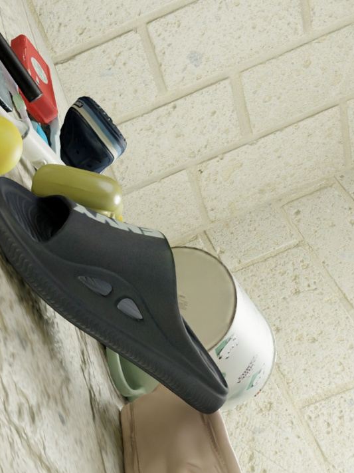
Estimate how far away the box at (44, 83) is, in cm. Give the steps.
Edges: (24, 35), (56, 154)
Physical size ≈ 17.4 cm
Apparent size = √((56 - 24)² + (154 - 35)²) = 123 px
Focal length ≈ 610 px
Depth = focal length · physical size / apparent size = 610 · 17.4 / 123 = 86.3 cm
